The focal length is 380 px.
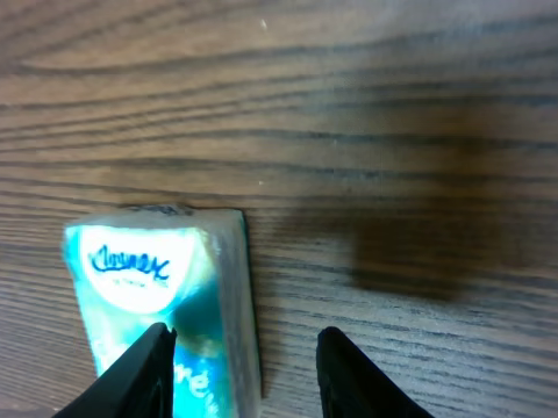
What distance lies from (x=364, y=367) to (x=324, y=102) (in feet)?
0.21

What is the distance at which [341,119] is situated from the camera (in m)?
0.10

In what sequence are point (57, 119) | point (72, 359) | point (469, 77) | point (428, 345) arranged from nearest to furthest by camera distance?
point (469, 77), point (428, 345), point (57, 119), point (72, 359)

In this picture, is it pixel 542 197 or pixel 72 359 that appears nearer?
pixel 542 197

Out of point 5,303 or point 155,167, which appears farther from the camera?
point 5,303

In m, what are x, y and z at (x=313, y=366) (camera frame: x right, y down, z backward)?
(0.011, 0.052, -0.125)

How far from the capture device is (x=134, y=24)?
113mm

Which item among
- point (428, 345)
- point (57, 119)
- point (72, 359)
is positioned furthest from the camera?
point (72, 359)

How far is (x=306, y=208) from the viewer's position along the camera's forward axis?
11.1cm

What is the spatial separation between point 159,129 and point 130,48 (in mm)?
27

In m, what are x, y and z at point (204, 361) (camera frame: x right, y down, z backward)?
(-0.021, 0.043, -0.104)

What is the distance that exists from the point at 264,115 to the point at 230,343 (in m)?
0.07

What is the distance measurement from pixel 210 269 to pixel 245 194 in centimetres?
2.8

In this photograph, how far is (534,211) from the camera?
0.09m

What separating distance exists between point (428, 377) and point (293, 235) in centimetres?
5.7

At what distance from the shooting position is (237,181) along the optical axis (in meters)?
0.12

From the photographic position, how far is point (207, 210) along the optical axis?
0.397 ft

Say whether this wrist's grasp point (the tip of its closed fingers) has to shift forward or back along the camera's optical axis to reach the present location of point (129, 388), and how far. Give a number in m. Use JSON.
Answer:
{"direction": "back", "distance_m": 0.033}

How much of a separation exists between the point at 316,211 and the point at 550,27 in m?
0.07

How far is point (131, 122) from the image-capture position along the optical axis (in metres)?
0.12

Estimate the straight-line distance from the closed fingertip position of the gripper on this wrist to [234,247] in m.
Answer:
0.03

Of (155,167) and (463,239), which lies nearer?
(463,239)

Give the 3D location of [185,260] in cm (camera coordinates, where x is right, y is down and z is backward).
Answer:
(-2.5, 1.4, -9.9)

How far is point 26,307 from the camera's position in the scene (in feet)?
0.55

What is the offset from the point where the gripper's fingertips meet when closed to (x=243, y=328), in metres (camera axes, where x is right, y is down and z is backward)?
(-0.005, 0.002, -0.021)

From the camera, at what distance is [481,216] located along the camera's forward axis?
0.10 meters

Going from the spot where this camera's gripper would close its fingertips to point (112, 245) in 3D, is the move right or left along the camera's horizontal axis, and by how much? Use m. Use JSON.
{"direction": "left", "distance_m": 0.041}
